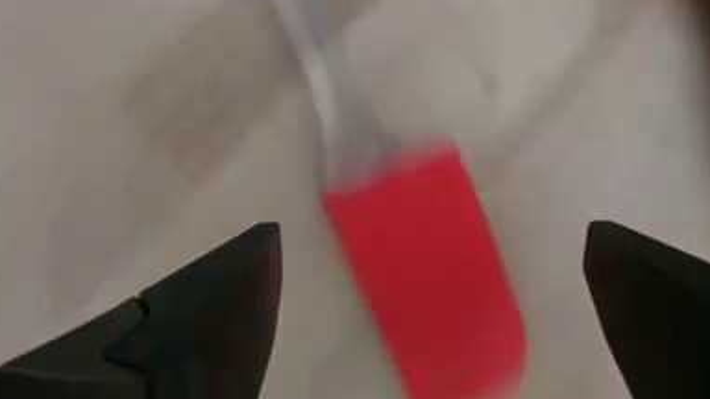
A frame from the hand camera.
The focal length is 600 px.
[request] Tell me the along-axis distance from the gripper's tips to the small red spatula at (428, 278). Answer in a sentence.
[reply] Measured along the approach axis, the fingertips are short of the small red spatula at (428, 278) by 2.2 cm.
